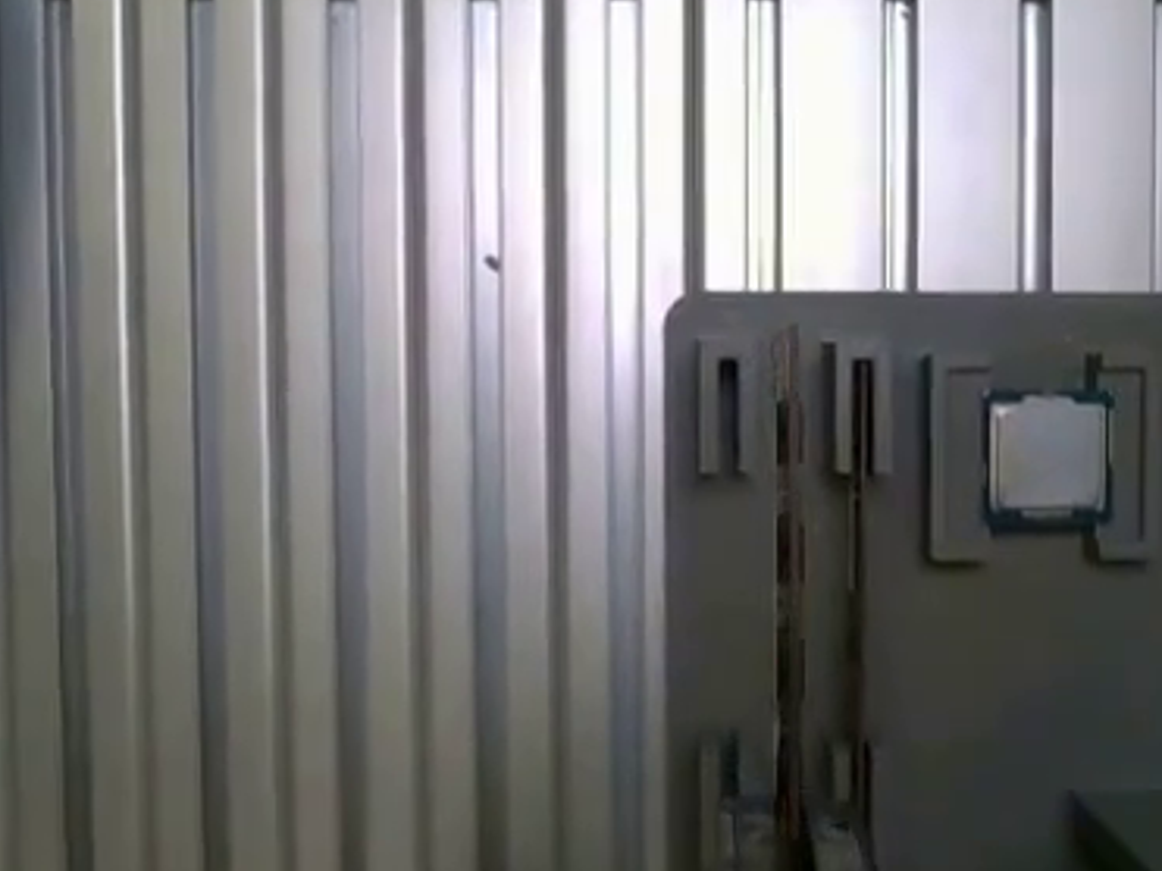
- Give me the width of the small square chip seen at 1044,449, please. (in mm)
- 33 mm
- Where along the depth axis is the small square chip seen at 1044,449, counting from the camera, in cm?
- 33.8 cm
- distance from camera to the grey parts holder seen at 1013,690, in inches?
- 13.9 in
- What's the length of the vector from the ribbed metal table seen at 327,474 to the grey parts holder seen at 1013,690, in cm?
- 20.5 cm
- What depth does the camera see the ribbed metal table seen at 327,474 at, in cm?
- 35.3 cm
